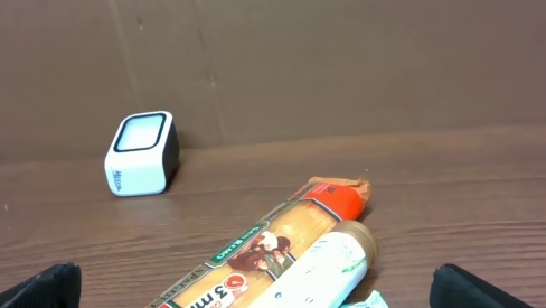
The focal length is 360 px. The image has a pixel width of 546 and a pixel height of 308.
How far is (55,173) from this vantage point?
2.118ft

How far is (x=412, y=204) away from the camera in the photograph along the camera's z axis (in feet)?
1.402

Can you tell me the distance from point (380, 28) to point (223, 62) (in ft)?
0.831

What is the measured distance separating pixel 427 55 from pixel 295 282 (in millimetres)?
434

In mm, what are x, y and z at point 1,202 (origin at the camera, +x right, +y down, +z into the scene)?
(-444, 79, 566)

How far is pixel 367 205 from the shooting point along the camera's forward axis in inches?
17.16

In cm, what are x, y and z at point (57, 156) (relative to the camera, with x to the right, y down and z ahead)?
(-44.6, 0.5, 72.5)

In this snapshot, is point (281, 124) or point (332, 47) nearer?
point (332, 47)

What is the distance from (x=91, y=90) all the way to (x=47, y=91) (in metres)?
0.094

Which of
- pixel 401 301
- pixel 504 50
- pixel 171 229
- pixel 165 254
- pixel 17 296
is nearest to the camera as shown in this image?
pixel 17 296

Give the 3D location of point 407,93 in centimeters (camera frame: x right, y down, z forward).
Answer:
(21.4, -9.6, 58.8)

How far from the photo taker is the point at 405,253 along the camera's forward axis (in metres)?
0.358

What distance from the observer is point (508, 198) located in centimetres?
41.4

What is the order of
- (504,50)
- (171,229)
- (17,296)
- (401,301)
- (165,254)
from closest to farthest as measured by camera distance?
(17,296) → (401,301) → (165,254) → (171,229) → (504,50)

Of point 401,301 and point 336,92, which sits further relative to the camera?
point 336,92

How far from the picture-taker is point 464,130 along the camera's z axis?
583 mm

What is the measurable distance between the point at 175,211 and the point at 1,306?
0.423 metres

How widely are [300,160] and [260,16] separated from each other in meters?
0.234

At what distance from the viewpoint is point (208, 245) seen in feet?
1.327

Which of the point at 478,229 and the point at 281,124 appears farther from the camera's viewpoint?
the point at 281,124

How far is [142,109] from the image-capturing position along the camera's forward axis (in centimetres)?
65.9

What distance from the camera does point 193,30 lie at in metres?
0.588

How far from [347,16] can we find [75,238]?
1.615ft
